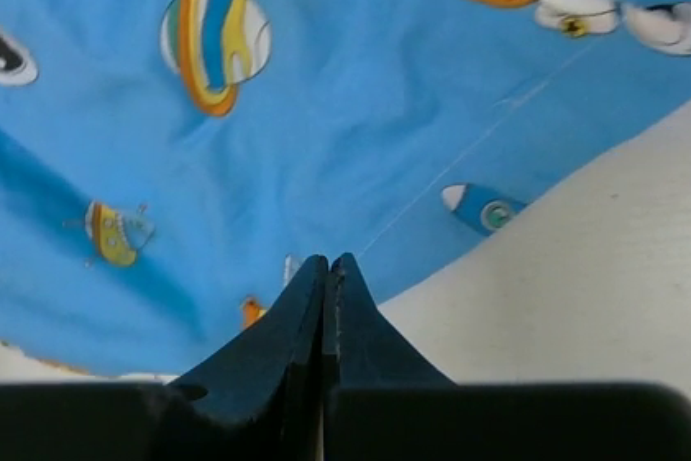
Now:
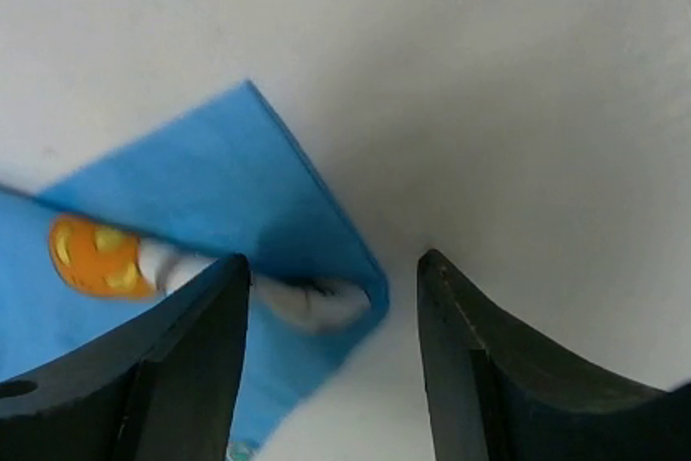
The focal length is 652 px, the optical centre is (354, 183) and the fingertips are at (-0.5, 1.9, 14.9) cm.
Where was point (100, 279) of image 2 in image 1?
out of view
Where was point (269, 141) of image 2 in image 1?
out of view
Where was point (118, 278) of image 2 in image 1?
out of view
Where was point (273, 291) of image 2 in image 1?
[635, 15]
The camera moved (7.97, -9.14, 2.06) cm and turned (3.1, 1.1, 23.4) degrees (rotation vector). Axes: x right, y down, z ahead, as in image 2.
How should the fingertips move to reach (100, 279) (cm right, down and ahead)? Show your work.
Same point in image 1: out of view, so can't triangulate
Depth ≈ 17.4 cm
Right of the camera = (x - centre x) × depth / focal length = (100 - 354) × 17.4 / 652 = -6.8 cm
Down from the camera = (y - centre y) × depth / focal length = (279 - 183) × 17.4 / 652 = 2.6 cm
From the fingertips = (right, down, depth) - fingertips = (-6.8, 2.6, 17.4) - (-0.5, 1.9, 14.9) = (-6.3, 0.7, 2.5) cm
Would the fingertips close on that exact spot? no
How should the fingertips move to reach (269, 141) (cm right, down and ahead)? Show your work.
Same point in image 1: out of view, so can't triangulate
Depth ≈ 14.6 cm
Right of the camera = (x - centre x) × depth / focal length = (269 - 354) × 14.6 / 652 = -1.9 cm
Down from the camera = (y - centre y) × depth / focal length = (141 - 183) × 14.6 / 652 = -0.9 cm
From the fingertips = (right, down, depth) - fingertips = (-1.9, -0.9, 14.6) - (-0.5, 1.9, 14.9) = (-1.4, -2.8, -0.3) cm
Would the fingertips close on that exact spot? no
